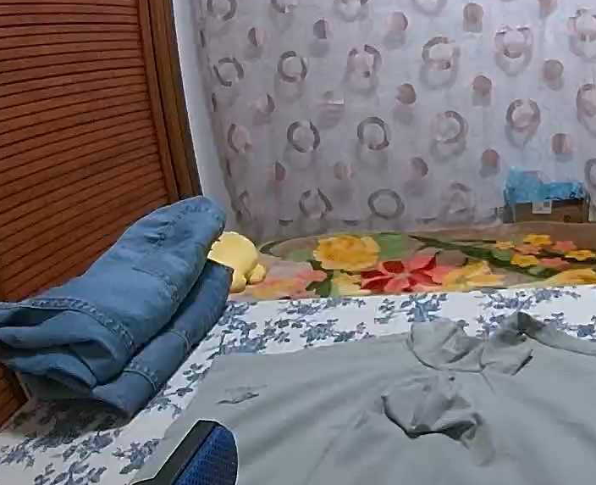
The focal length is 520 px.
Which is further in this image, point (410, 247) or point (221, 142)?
point (221, 142)

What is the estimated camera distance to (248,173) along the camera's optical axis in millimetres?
2434

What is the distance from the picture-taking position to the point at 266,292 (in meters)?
1.32

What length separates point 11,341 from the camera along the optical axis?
1.342 feet

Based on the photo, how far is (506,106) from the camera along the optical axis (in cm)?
194.0

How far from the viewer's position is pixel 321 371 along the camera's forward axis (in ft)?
1.37

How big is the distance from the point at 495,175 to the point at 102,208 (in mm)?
1513

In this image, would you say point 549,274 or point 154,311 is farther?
point 549,274

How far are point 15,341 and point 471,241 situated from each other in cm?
124.3

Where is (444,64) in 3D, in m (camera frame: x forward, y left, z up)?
(1.983, -0.551, 0.715)

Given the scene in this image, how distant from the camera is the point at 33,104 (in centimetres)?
100.2

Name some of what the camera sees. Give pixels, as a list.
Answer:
- yellow soft toy [235, 257]

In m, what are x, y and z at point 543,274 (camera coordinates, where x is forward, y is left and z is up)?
(1.106, -0.547, -0.068)

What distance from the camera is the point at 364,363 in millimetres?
415

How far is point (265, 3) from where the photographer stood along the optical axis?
2162mm

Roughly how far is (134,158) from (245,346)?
3.230 feet

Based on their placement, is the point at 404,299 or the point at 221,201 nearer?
the point at 404,299

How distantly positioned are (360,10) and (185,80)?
34.25 inches
